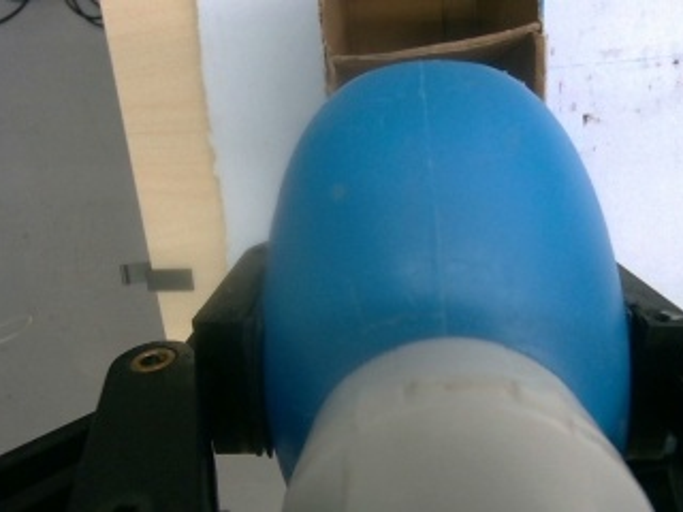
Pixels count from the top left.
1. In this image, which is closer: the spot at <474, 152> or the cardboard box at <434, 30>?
The spot at <474, 152>
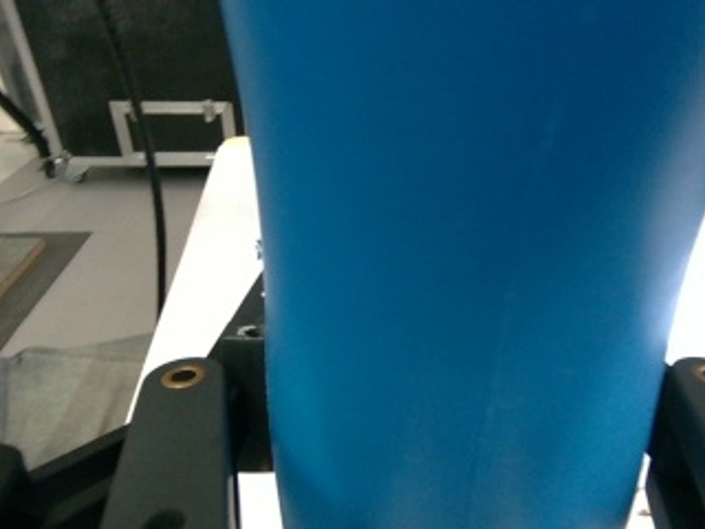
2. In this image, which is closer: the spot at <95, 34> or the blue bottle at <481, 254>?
The blue bottle at <481, 254>
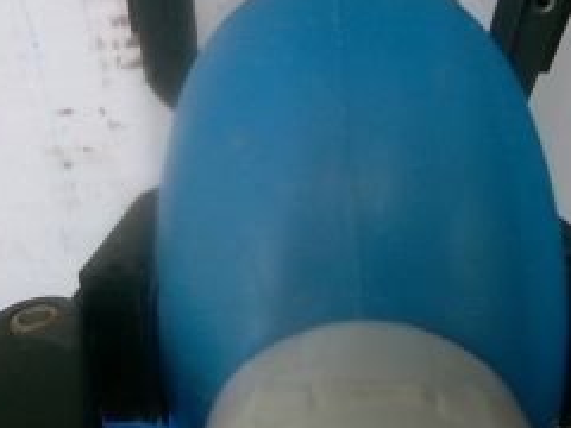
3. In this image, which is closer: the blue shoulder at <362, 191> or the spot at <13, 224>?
The blue shoulder at <362, 191>
